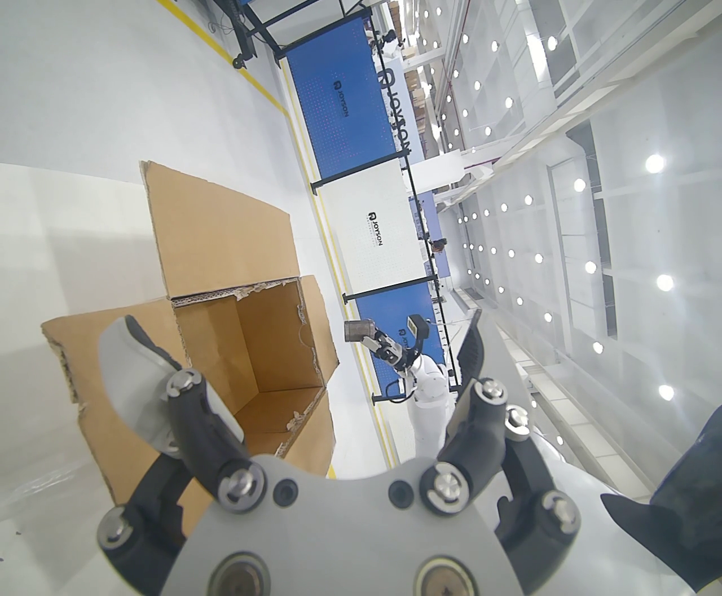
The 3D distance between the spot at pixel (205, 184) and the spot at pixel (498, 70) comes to 711.2 cm.
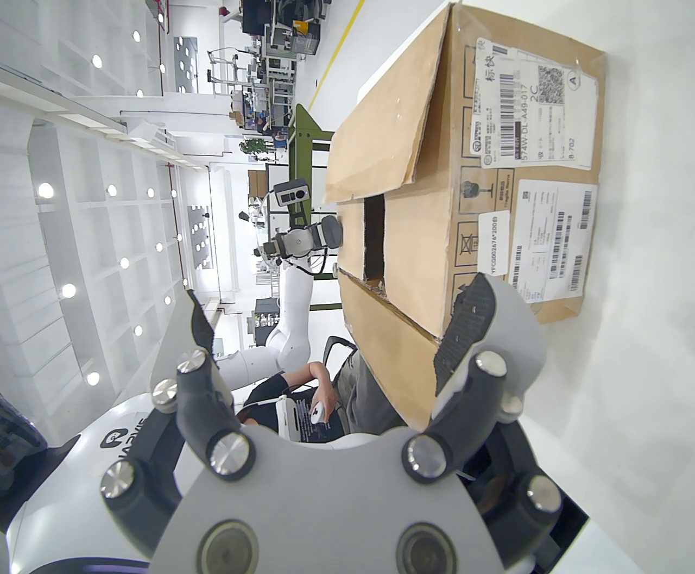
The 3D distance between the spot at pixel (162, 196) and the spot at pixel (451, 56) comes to 795.9 cm.
